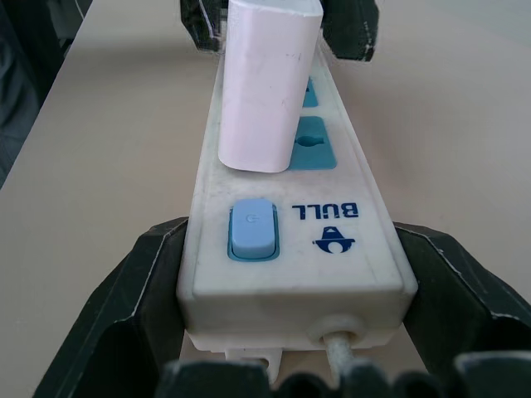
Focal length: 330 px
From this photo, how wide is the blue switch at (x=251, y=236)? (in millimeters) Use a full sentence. In reality, the blue switch at (x=251, y=236) is 11 mm wide.
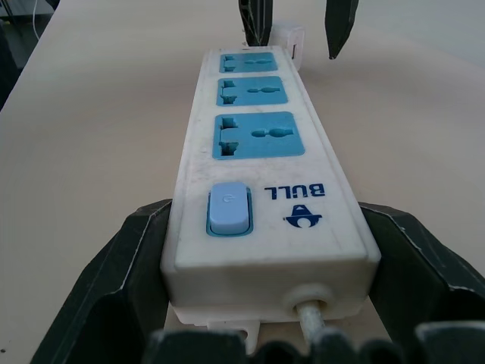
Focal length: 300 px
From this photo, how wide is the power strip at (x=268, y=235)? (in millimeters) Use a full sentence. In reality, the power strip at (x=268, y=235) is 56 mm wide.
